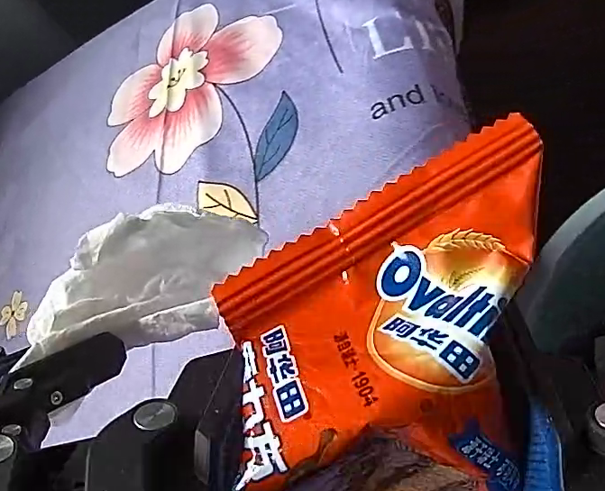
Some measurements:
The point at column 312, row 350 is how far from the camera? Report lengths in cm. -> 9.4
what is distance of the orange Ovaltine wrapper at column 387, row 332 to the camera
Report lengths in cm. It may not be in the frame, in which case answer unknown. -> 9.0
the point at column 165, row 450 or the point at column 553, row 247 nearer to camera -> point at column 165, row 450
